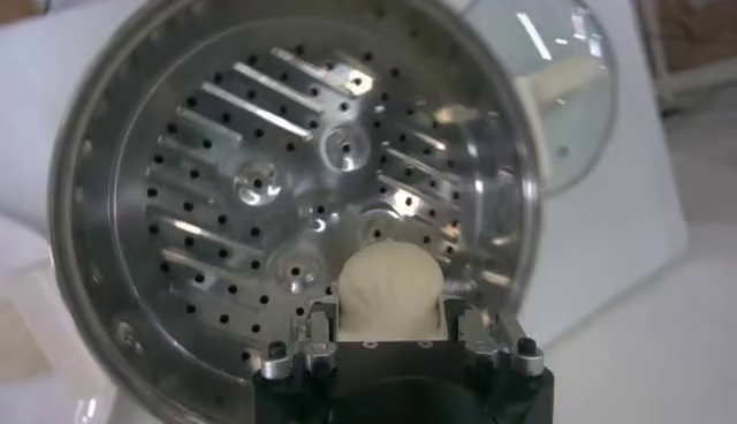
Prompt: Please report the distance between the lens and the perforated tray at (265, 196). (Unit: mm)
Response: around 281 millimetres

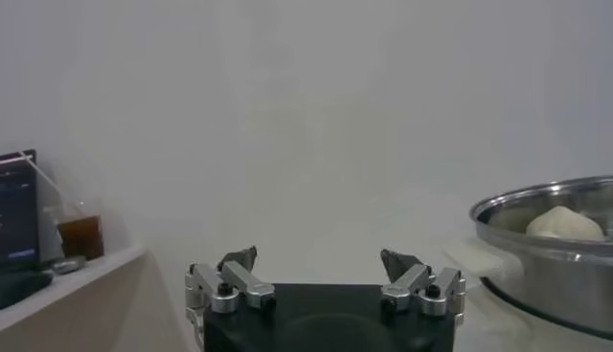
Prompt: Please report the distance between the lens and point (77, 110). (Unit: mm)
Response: around 684 millimetres

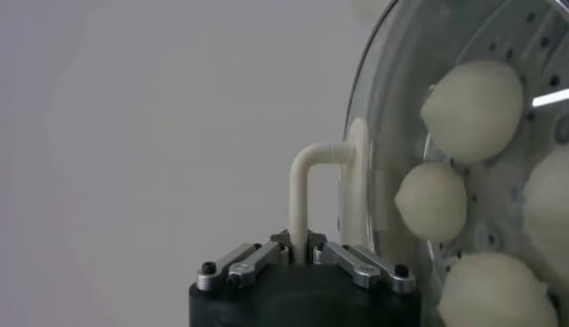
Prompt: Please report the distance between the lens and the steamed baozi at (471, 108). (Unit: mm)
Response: around 245 millimetres

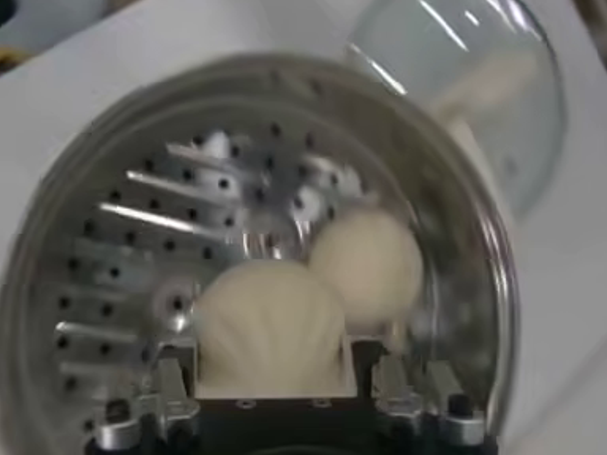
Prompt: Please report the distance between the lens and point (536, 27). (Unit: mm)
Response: around 630 millimetres

